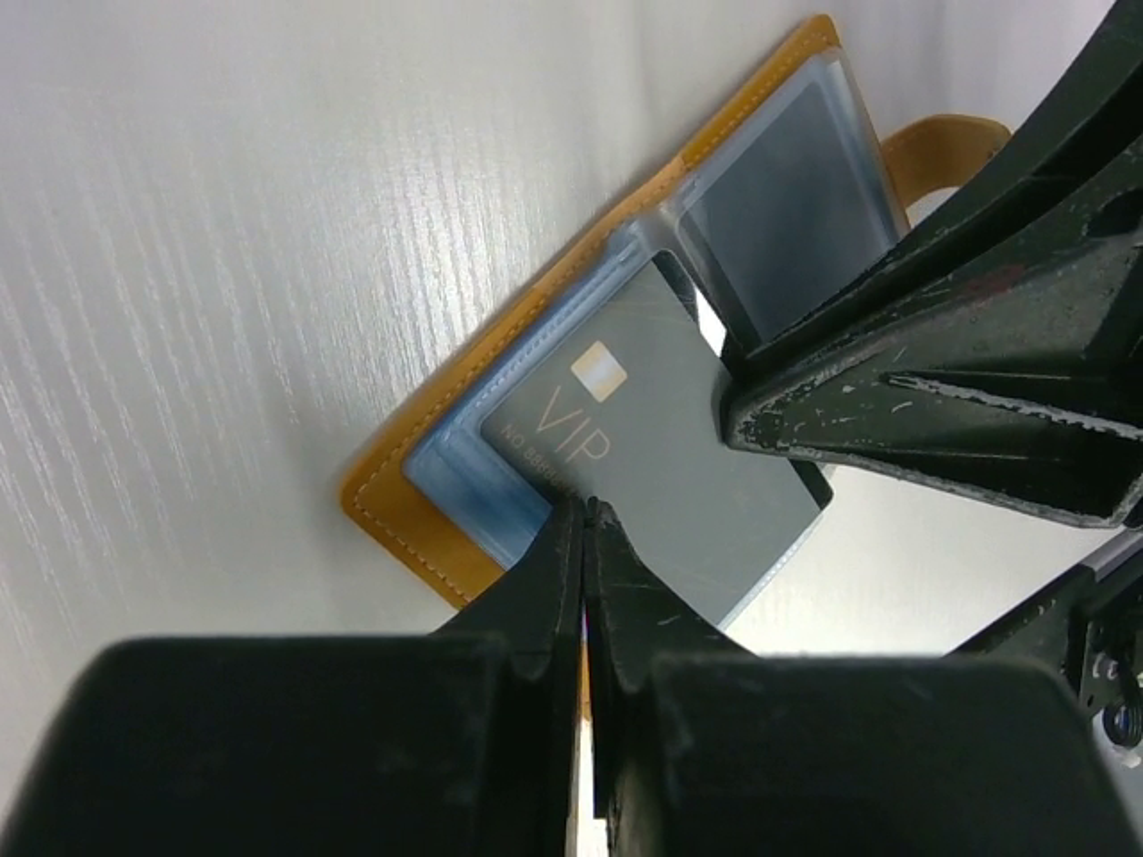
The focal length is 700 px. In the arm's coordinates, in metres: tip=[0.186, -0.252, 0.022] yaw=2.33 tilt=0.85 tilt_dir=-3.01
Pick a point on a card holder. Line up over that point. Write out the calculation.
Card holder: at (931, 156)
Where the gripper would land: (557, 505)
Gap right in the picture ≈ 0.099 m
Gap up in the picture ≈ 0.081 m
Picture right, in the arm's axes = (cos(yaw), sin(yaw)) = (cos(2.33), sin(2.33)) = (-0.688, 0.725)
Picture up, in the arm's axes = (-sin(yaw), cos(yaw)) = (-0.725, -0.688)
Move = gap right × picture right + gap up × picture up = 0.099 × (-0.688, 0.725) + 0.081 × (-0.725, -0.688) = (-0.127, 0.016) m
Goal = tip + move = (0.186, -0.252) + (-0.127, 0.016) = (0.059, -0.236) m
Length of the move = √((-0.127)² + 0.016²) = 0.128 m
Lined up before moving (within 0.02 m)? 0.128 ≥ 0.02, so no
